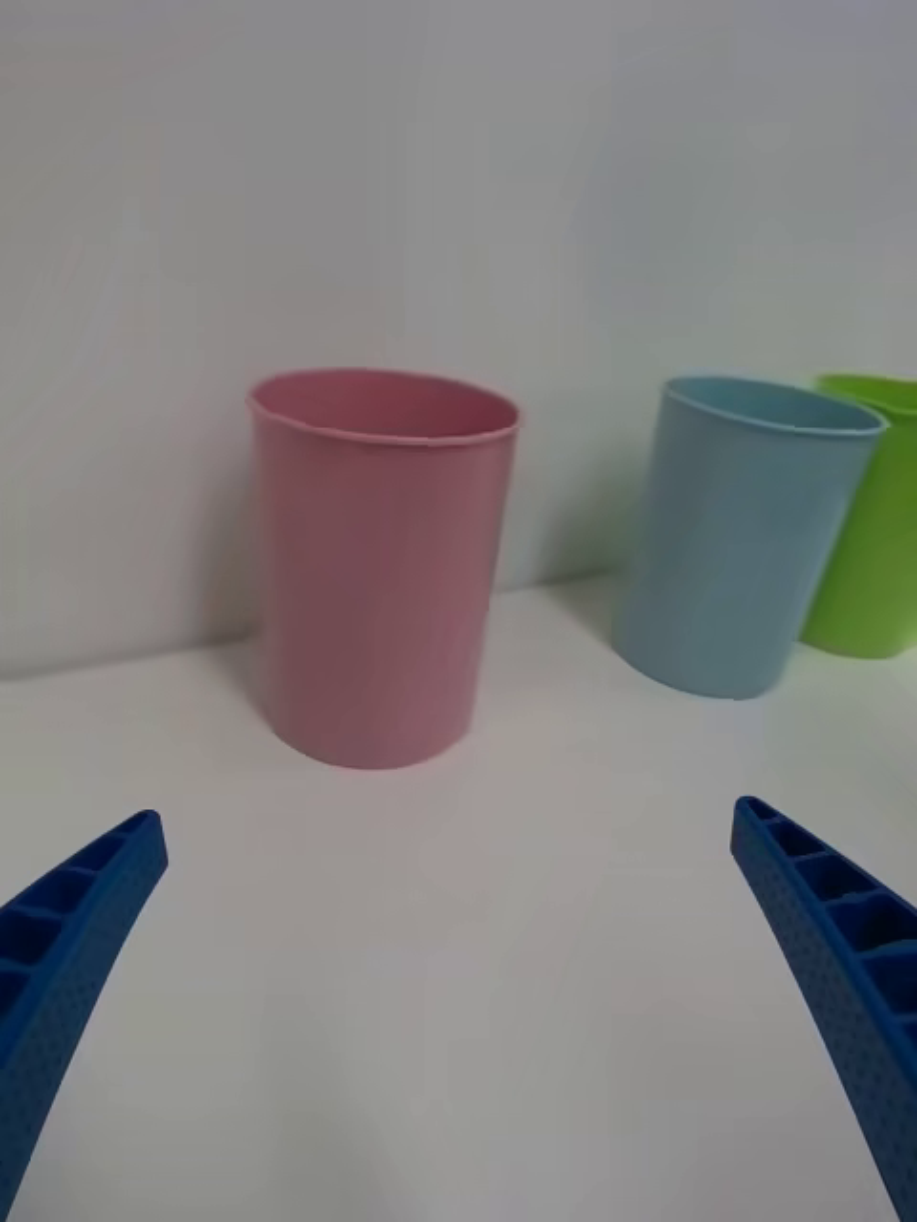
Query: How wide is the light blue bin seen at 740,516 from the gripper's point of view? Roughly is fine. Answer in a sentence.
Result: To fit around the light blue bin seen at 740,516, the fingers should spread 14cm.
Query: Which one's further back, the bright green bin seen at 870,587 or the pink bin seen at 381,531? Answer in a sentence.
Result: Of the bright green bin seen at 870,587 and the pink bin seen at 381,531, the camera is farther from the bright green bin.
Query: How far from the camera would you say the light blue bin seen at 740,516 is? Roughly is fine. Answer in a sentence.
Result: In camera coordinates, the light blue bin seen at 740,516 has a depth of 53cm.
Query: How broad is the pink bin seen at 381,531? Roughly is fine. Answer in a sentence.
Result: The pink bin seen at 381,531 measures 14cm across.
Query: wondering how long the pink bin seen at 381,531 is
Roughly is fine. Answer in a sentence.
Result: The longest visible dimension of the pink bin seen at 381,531 is 27cm.
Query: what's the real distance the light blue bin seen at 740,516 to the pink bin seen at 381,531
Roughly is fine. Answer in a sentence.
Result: The distance separating the light blue bin seen at 740,516 and the pink bin seen at 381,531 is roughly 27cm.
